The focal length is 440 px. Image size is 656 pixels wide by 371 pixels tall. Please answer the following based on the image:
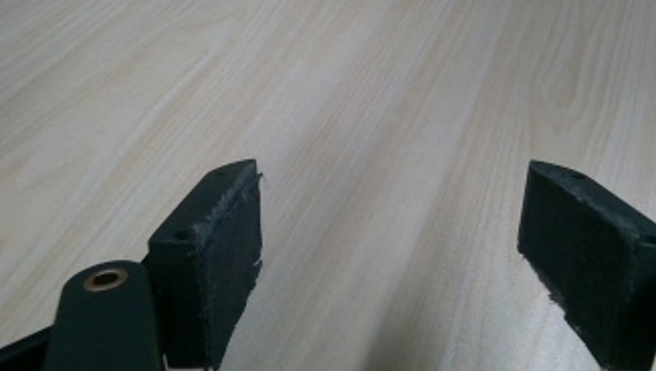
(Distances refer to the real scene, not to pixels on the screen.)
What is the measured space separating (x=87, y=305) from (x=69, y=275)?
10.4cm

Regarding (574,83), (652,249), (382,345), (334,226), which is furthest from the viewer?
(574,83)

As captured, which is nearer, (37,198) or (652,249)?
(652,249)

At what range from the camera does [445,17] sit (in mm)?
218

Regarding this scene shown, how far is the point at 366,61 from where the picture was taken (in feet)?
0.665

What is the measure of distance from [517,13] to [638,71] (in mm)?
64

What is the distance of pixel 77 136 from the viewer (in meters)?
0.186

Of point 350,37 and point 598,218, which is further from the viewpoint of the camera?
point 350,37

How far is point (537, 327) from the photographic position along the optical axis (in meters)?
0.136

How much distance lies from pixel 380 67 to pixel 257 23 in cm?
6.9

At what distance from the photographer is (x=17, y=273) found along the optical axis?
0.155 meters

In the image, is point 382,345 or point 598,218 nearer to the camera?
point 598,218

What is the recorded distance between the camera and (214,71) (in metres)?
0.203

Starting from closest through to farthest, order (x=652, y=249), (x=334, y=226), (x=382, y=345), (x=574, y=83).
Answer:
(x=652, y=249), (x=382, y=345), (x=334, y=226), (x=574, y=83)

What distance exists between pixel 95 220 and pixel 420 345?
0.122 metres

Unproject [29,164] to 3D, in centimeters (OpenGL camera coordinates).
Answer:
(-11.8, 0.9, -17.9)

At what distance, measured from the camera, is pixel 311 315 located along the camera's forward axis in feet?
0.466

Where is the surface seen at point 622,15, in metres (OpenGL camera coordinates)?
(0.154, 0.089, -0.214)

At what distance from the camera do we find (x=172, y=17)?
0.743ft

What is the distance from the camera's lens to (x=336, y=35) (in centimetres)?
21.3

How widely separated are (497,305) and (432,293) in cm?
2.1

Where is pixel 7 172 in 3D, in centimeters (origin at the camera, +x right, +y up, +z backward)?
(-12.5, 0.5, -17.8)

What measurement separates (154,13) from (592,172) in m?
0.221
